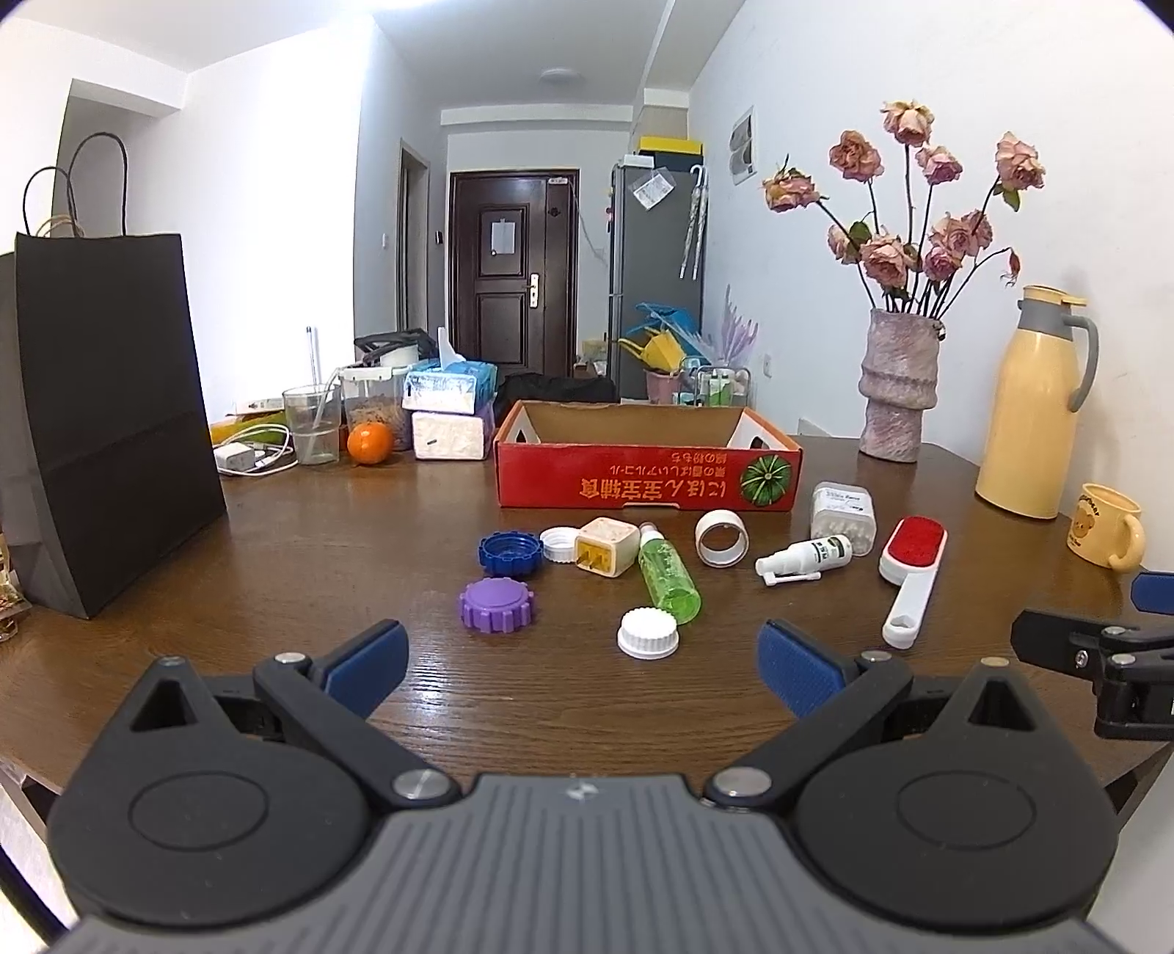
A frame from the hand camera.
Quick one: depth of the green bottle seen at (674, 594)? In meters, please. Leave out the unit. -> 0.372
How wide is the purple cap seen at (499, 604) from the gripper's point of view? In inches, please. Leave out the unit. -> 2.0
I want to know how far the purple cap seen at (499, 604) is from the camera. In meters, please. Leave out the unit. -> 0.369
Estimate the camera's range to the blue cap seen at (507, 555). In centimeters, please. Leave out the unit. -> 45.8
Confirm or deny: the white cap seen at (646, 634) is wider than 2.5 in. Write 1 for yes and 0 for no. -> 0
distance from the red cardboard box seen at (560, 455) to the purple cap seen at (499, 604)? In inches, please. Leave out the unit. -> 8.5
